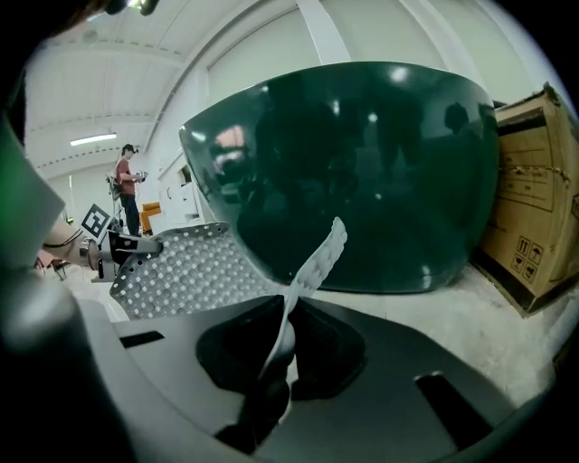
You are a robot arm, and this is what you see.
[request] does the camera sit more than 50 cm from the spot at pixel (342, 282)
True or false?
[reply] False
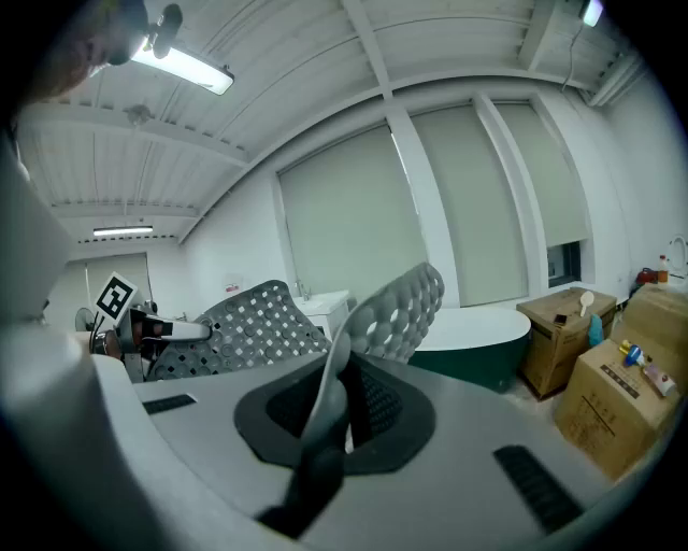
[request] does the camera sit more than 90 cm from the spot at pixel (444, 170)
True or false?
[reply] True
